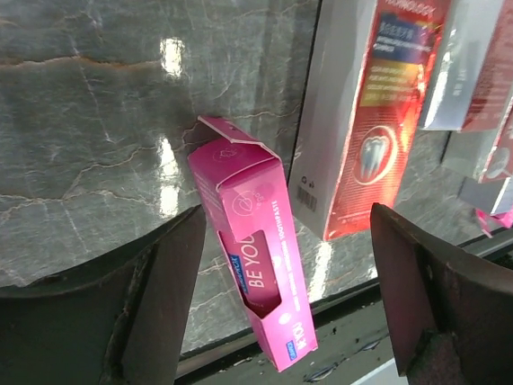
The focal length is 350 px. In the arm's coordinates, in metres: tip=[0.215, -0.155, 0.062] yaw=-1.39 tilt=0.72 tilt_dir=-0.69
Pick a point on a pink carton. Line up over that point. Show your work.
Pink carton: at (238, 174)
Going straight down, the gripper lands at: (266, 197)
Offset right in the picture ≈ -0.012 m
Offset up in the picture ≈ 0.014 m
Picture right, in the arm's axes = (cos(yaw), sin(yaw)) = (cos(-1.39), sin(-1.39)) = (0.180, -0.984)
Picture up, in the arm's axes = (-sin(yaw), cos(yaw)) = (0.984, 0.180)
Move = offset right * picture right + offset up * picture up = -0.012 * (0.180, -0.984) + 0.014 * (0.984, 0.180) = (0.012, 0.014) m
Goal = tip + move = (0.215, -0.155) + (0.012, 0.014) = (0.227, -0.141) m
Length of the move = sqrt(0.012^2 + 0.014^2) = 0.018 m
Lined up to begin with (within 0.02 m)? 0.018 < 0.02, so yes
